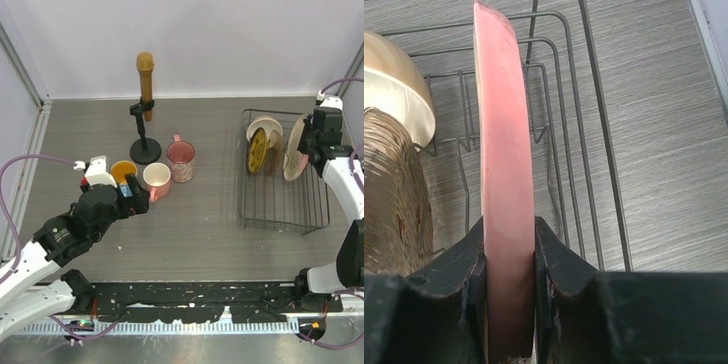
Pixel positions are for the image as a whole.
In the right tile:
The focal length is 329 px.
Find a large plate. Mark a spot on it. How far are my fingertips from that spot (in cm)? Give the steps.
Where the fingertips would meet: pixel (512, 220), depth ~ 14.9 cm
Large plate: pixel (503, 136), depth ~ 10.5 cm
Ahead = object depth - fingertip depth = 10.5 - 14.9 = -4.4 cm
Right of the fingertips ~ -0.2 cm
Down from the fingertips ~ -3.2 cm
Distance = sqrt(ahead**2 + right**2 + down**2) = sqrt((-4.4)**2 + (-0.2)**2 + (-3.2)**2) = 5.4 cm
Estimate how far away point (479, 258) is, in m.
0.093
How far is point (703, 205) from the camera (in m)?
0.312
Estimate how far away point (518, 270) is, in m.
0.099
